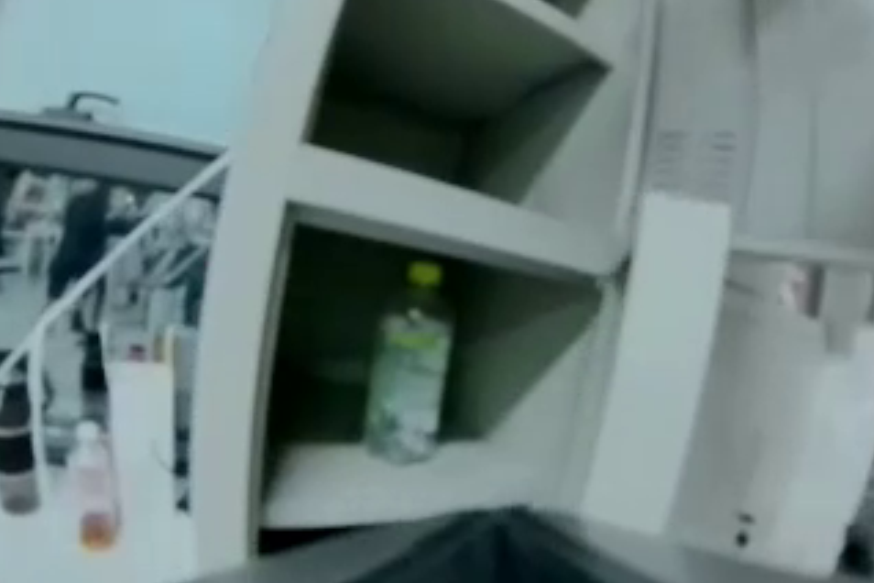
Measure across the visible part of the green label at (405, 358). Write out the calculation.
True size ~ 7.3 cm
Opposite edges: (371, 354), (450, 365)
Apparent size = sqrt((450 - 371)**2 + (365 - 354)**2) = 80 px
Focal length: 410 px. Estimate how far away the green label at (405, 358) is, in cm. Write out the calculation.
Depth = focal length * true size / apparent size = 410 * 7.3 / 80 = 37.4 cm
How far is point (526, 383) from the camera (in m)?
0.412
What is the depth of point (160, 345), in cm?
74.4
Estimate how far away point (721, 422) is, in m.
0.444
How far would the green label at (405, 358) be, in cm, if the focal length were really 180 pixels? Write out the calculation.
Depth = focal length * true size / apparent size = 180 * 7.3 / 80 = 16.4 cm
